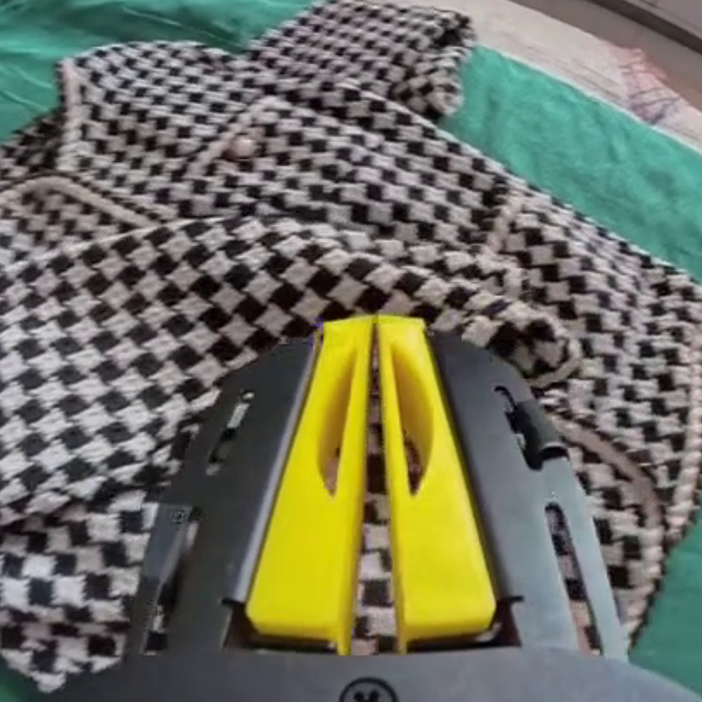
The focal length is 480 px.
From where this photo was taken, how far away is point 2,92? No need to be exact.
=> 0.54m.
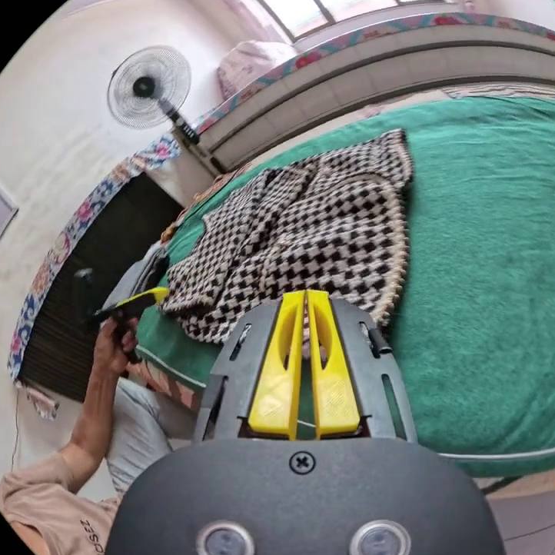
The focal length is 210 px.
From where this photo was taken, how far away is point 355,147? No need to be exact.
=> 0.52m.
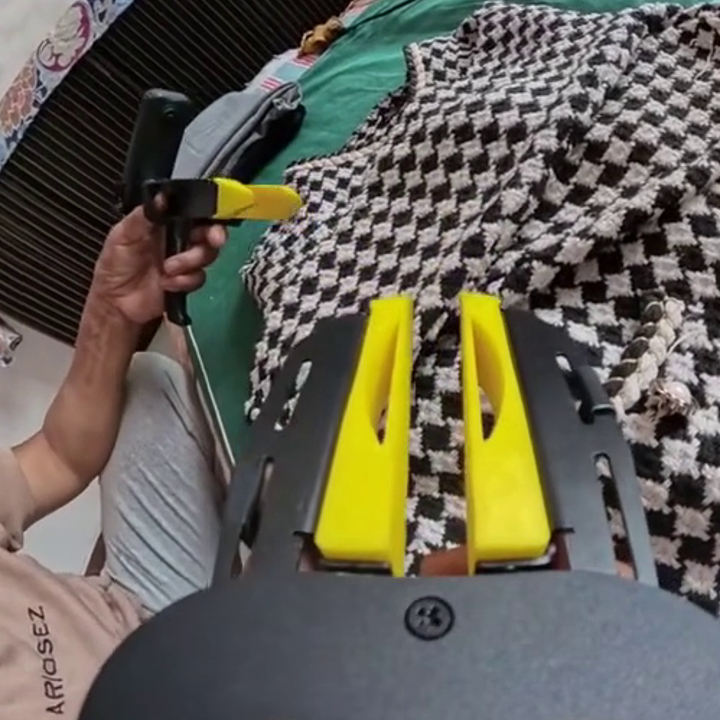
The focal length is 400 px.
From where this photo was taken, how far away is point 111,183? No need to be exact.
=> 1.09m.
